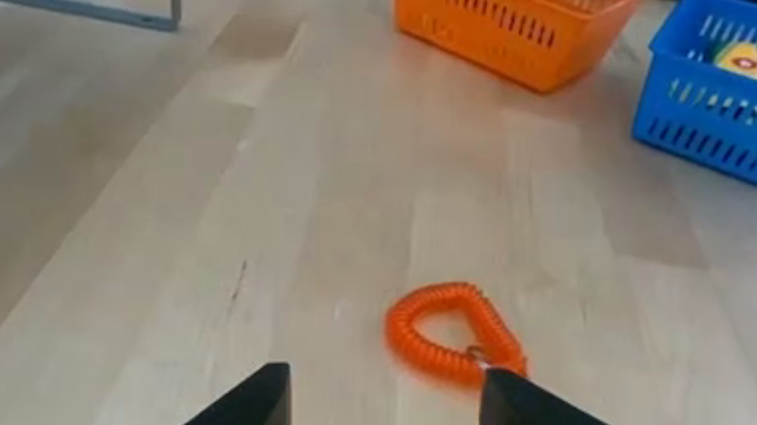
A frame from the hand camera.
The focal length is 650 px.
how much do i slide the jaws over and up or down so they're lined up on the blue basket at (746, 126) Right: 0.216m, up: 0.016m.
How far is the orange plastic basket at (511, 4) from the end effector fingertips? 0.367m.
From this vantage point, how far off is the blue basket at (746, 126)? 0.341m.
